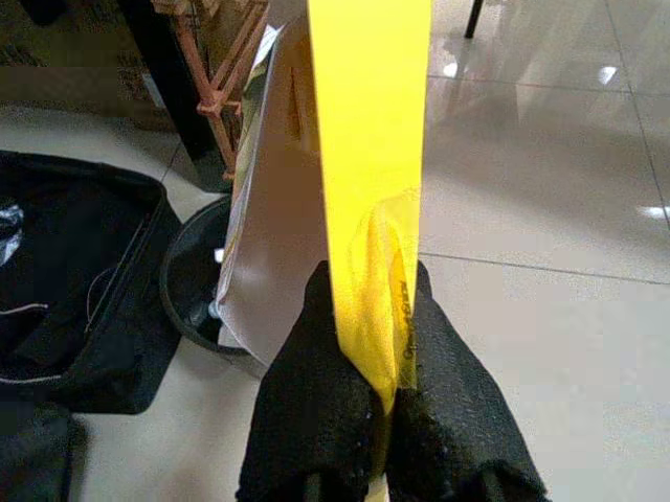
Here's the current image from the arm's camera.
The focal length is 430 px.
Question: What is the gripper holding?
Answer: The gripper is holding a yellow, thin, flexible-looking item between its black fingers.

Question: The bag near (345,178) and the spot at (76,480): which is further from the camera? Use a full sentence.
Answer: In this photo, of the bag near (345,178) and the spot at (76,480), the more distant one is the spot at (76,480).

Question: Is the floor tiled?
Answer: Yes, the floor is covered in shiny, light-coloured tiles.

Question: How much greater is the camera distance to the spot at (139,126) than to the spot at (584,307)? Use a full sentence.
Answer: The depth of the spot at (139,126) exceeds that of the spot at (584,307) by 24.5 cm.

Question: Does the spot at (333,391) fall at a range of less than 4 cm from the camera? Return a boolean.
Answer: False

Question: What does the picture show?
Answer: A black gripper holds something yellow above a shiny tiled floor, with a round black bin containing a large upright sheet and an open black bag to the left.

